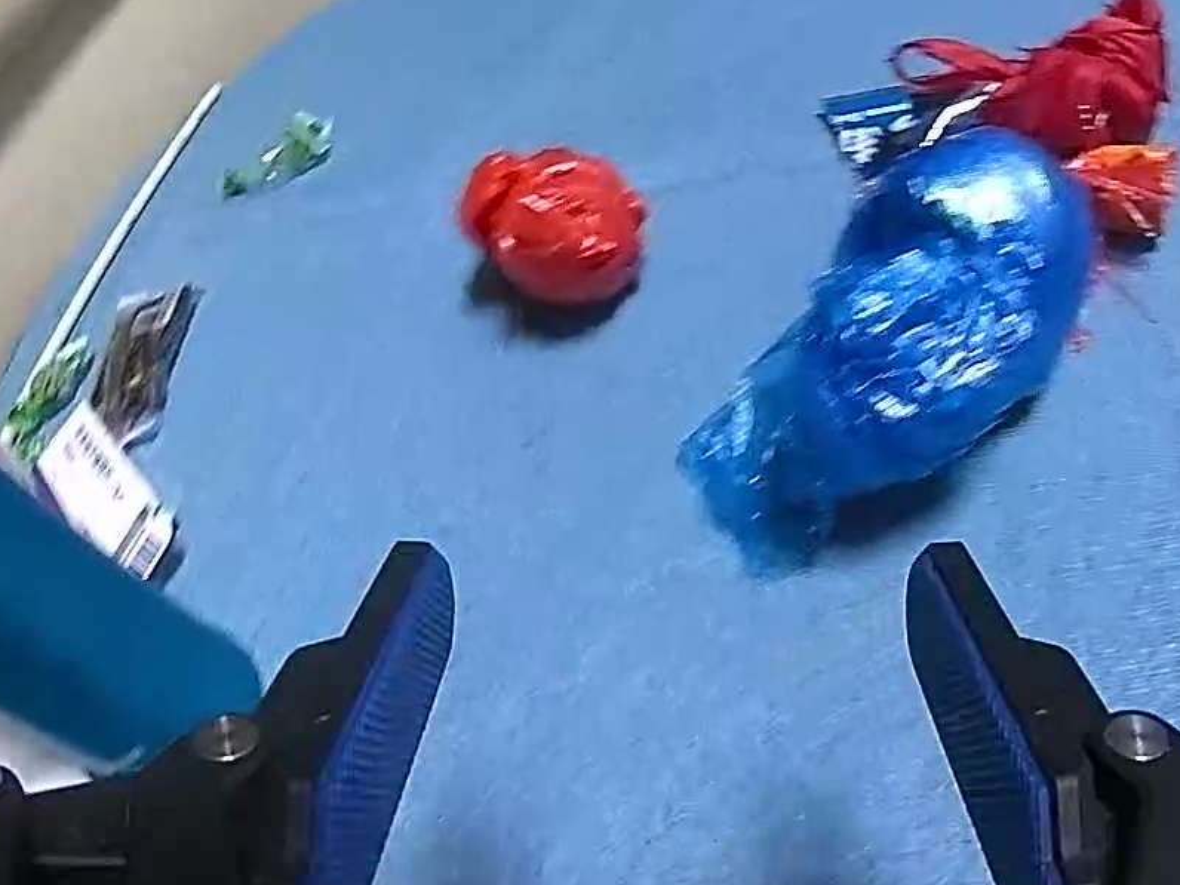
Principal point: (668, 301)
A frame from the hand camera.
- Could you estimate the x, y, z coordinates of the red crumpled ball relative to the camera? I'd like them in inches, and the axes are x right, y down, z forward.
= [-1.5, -1.3, 11.2]
